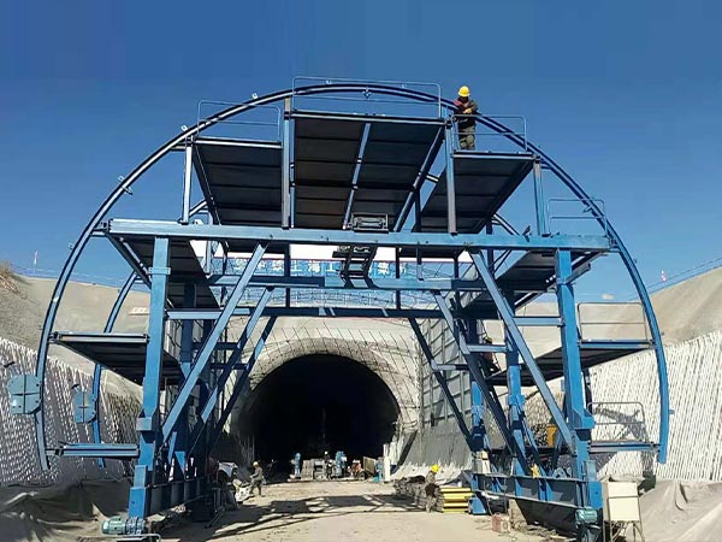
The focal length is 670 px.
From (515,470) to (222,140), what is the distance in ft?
32.6

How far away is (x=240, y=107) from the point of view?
1392 cm

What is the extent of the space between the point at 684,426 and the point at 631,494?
3.14 meters

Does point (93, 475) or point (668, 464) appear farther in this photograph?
point (93, 475)

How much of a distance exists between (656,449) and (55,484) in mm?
11635

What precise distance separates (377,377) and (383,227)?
921 inches

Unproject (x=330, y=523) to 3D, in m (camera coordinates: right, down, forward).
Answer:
(-0.73, 5.99, 15.82)

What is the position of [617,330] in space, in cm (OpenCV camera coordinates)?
(1909, 443, 4950)

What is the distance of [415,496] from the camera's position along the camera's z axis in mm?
21094

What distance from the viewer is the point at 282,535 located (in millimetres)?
13805

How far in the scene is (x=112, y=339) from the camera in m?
12.5

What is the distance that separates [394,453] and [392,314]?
22695 millimetres

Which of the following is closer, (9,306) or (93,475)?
(93,475)

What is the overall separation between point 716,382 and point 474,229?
7.59 meters

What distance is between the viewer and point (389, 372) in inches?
1373

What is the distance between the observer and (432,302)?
33469mm

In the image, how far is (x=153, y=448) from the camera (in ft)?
38.9

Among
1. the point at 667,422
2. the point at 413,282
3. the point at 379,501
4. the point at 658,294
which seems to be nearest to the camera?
the point at 667,422

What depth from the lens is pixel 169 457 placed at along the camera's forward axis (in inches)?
535

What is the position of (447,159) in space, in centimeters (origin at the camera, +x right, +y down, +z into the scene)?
(182, -235, 1407)

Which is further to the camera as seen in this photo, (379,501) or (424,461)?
(424,461)

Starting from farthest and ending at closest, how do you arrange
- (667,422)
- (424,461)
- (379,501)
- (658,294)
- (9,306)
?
(658,294)
(9,306)
(424,461)
(379,501)
(667,422)

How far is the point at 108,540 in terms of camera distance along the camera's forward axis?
1119cm
